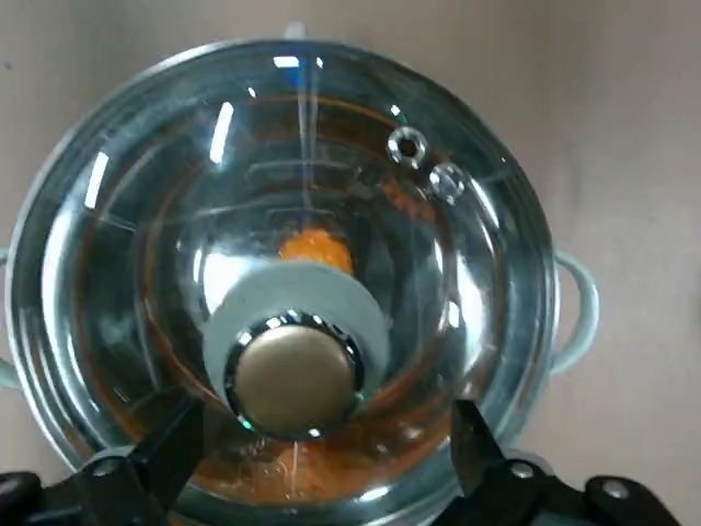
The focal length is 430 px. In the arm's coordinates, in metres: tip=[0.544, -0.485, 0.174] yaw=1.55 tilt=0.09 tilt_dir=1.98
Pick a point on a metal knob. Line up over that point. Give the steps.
Metal knob: pixel (292, 377)
Where the gripper would land: (329, 406)
Offset right in the image ≈ -0.011 m
Offset up in the image ≈ 0.022 m
Image right, in the arm's axes = (cos(yaw), sin(yaw)) = (cos(1.55), sin(1.55)) = (0.021, 1.000)
Image up, in the arm's axes = (-sin(yaw), cos(yaw)) = (-1.000, 0.021)
Move = offset right * image right + offset up * image up = -0.011 * (0.021, 1.000) + 0.022 * (-1.000, 0.021) = (-0.022, -0.011) m
Goal = tip + move = (0.544, -0.485) + (-0.022, -0.011) = (0.522, -0.496) m
Length of the move = sqrt((-0.022)^2 + (-0.011)^2) = 0.025 m
Lined up before the move (within 0.02 m)? 0.025 >= 0.02, so no
